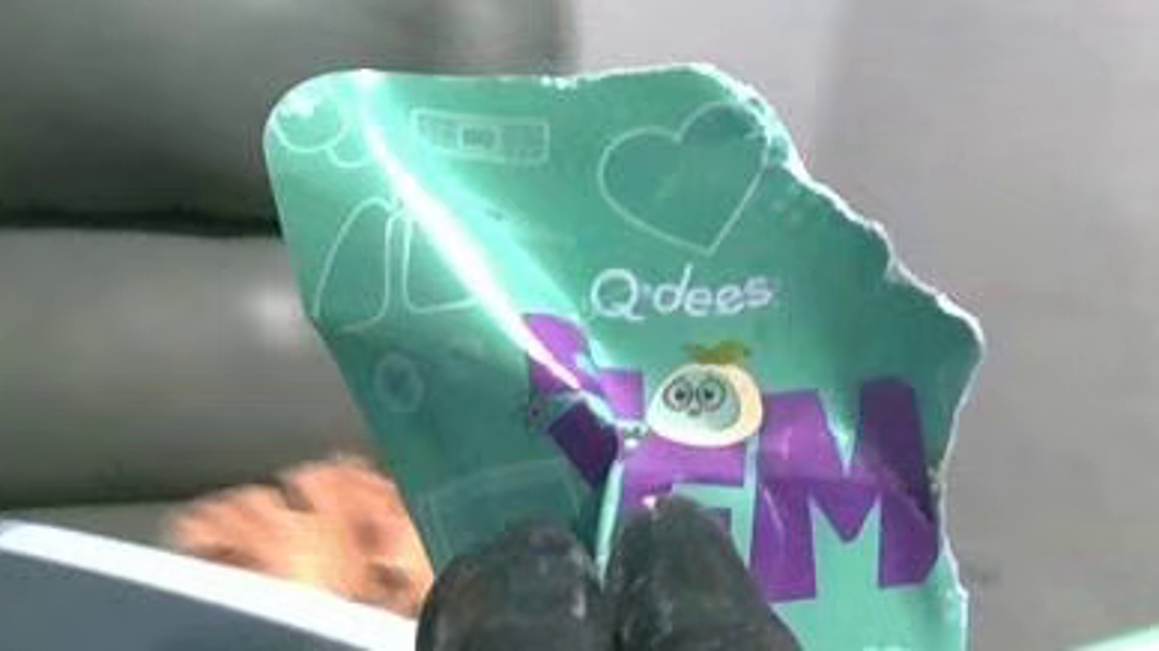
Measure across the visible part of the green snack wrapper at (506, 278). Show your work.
Real size ~ 8.0 cm
Endpoints: (268, 148), (939, 514)
Size in the image = sqrt((939 - 268)**2 + (514 - 148)**2) = 764 px
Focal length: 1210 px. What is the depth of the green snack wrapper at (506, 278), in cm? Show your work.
Distance from the camera = focal length * real size / size in the image = 1210 * 8.0 / 764 = 12.7 cm
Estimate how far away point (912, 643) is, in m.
0.13
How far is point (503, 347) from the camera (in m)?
0.12
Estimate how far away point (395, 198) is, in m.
0.12
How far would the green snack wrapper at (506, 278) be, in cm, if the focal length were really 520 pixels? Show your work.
Distance from the camera = focal length * real size / size in the image = 520 * 8.0 / 764 = 5.4 cm
